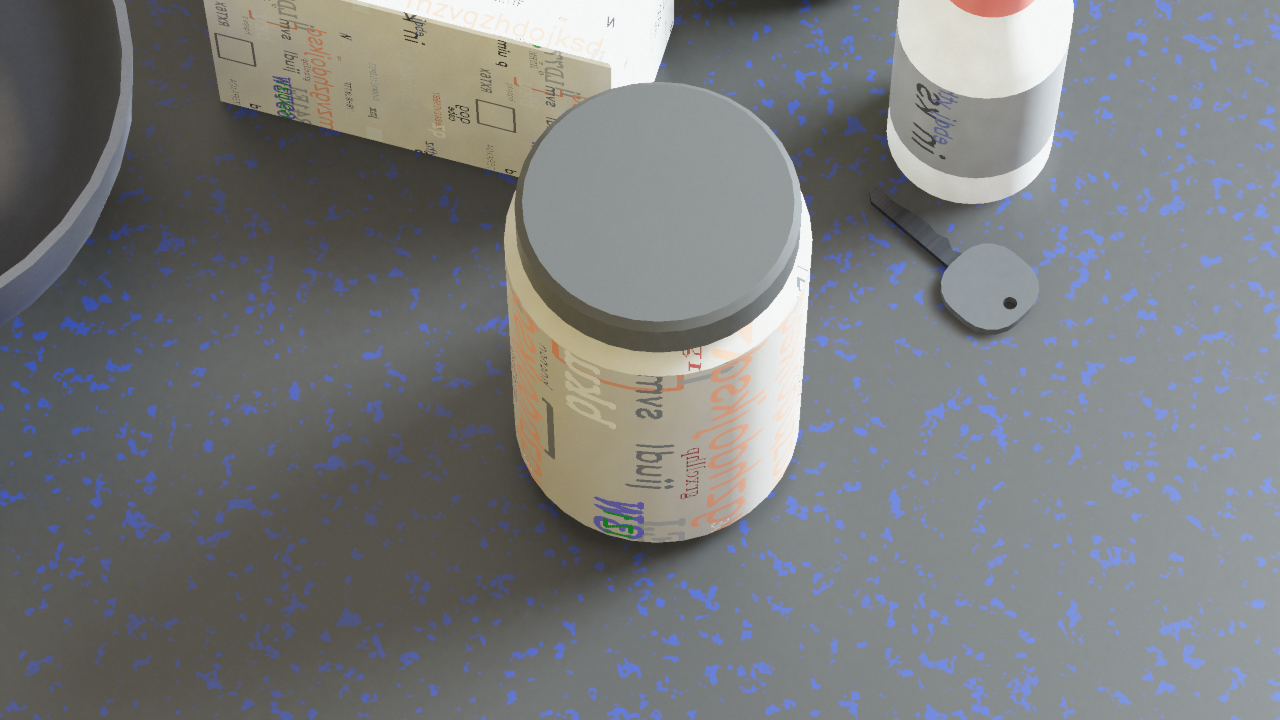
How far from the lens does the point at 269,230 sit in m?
1.226

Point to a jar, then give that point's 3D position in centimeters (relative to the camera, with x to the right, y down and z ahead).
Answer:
(657, 310), at (0.4, -1.2, 107.1)

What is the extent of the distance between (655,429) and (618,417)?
1.1cm

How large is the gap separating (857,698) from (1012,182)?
6.47 inches

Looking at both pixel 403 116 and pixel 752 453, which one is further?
pixel 403 116

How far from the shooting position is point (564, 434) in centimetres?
113.4

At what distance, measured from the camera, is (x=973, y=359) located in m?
1.206

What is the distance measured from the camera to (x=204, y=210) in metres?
1.229

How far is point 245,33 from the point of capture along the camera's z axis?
1205 millimetres

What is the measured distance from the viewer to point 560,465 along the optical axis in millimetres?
1153

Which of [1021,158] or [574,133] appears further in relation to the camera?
[1021,158]

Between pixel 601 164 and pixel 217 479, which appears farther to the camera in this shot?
pixel 217 479

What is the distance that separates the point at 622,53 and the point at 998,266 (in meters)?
0.128

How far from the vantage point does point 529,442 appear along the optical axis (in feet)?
3.822

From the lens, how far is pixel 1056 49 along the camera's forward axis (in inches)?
46.15

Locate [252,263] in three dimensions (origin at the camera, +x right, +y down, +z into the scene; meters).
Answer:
(-0.111, -0.028, 1.221)

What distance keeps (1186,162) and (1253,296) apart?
0.154 ft

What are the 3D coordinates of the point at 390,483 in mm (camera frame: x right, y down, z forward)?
(-70, 34, 1188)
